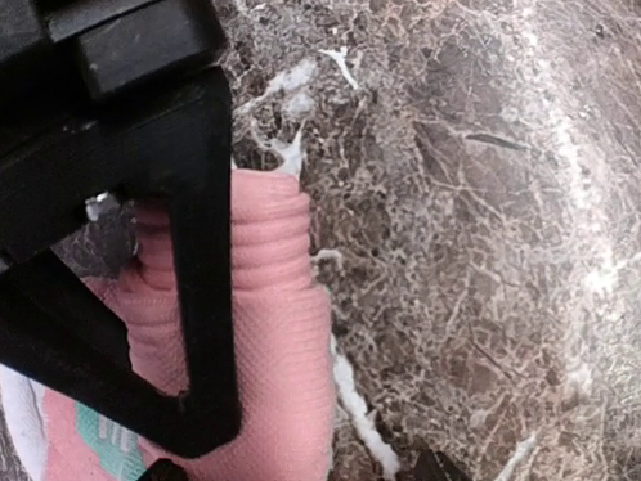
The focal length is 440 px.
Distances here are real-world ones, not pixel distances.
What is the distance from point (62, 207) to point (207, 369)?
0.143ft

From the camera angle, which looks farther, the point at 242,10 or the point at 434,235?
the point at 242,10

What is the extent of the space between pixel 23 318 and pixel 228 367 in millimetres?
41

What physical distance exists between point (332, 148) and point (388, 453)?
86 millimetres

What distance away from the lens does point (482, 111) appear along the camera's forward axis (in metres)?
0.114

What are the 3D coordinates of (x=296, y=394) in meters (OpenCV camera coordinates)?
(-0.005, 0.035, 0.095)

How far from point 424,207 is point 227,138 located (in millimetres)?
67

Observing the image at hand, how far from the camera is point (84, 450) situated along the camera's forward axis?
0.398ft

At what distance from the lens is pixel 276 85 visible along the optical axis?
0.420ft

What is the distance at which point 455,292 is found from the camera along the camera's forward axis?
11.1 cm

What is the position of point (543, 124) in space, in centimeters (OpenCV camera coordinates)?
(6.2, -3.2, 11.0)

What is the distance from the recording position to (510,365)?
10.6 cm

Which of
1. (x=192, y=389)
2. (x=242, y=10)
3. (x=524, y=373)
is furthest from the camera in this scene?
(x=242, y=10)

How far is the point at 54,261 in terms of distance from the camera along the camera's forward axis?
3.75 inches

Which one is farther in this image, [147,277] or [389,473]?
[389,473]

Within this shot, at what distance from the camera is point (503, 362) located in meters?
0.107

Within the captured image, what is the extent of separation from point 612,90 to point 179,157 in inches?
4.69

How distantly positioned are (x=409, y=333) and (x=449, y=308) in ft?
0.041

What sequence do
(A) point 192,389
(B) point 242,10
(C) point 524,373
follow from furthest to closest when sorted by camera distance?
(B) point 242,10 → (C) point 524,373 → (A) point 192,389

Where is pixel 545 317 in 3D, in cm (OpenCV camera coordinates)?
(5.9, 2.0, 10.5)

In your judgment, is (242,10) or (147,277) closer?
(147,277)

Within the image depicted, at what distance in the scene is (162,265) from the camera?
0.287 ft

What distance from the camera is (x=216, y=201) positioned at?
0.220 ft
